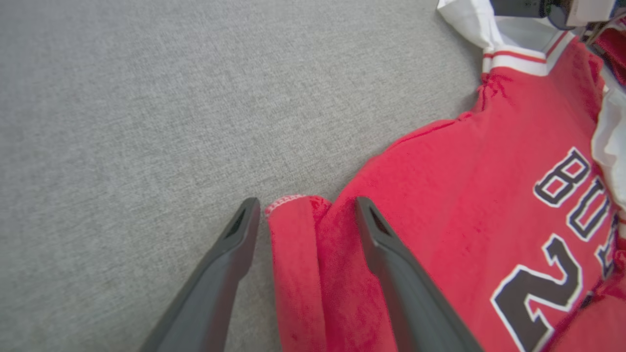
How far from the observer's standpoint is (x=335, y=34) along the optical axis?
0.570 feet

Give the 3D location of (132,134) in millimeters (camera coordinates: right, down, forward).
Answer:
(-88, -25, 113)

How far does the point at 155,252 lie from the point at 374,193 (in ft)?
0.340

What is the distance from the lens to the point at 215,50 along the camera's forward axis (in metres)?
0.144

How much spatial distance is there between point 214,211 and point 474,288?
13.6 cm

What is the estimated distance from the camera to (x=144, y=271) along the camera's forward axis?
0.095m

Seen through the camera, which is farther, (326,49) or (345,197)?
(326,49)

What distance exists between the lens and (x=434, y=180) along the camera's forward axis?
13.6 cm

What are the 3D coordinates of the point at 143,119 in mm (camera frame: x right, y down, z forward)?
(-86, -34, 117)

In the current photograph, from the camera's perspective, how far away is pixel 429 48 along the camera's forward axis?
195mm

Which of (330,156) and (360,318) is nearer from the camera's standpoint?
(360,318)

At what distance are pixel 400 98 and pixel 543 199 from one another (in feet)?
0.388

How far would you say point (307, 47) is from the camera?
162 mm

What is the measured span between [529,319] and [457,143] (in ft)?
0.346

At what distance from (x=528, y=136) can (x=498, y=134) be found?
3.2 centimetres

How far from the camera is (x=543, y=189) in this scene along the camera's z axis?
15.8 cm

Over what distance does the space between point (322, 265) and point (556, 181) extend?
18.2cm

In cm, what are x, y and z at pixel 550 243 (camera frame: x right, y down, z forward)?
(15.1, 3.7, 14.6)

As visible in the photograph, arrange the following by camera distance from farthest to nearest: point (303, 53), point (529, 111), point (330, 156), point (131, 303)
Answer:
point (529, 111) > point (303, 53) > point (330, 156) > point (131, 303)

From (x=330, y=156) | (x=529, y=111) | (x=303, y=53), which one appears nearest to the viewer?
(x=330, y=156)

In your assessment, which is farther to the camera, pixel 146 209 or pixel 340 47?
pixel 340 47

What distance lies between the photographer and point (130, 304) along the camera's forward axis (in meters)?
0.090

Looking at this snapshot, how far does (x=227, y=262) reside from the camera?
72 mm
